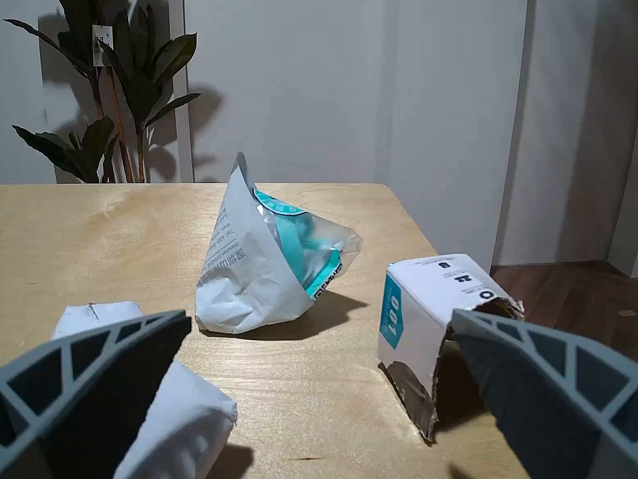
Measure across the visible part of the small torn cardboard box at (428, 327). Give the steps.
Actual span ≈ 6.8 cm
Endpoints: (390, 380), (476, 264)
Span in the image = √((476 - 390)² + (380 - 264)²) = 144 px
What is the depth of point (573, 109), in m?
1.711
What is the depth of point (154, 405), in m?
0.124
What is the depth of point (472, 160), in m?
1.548
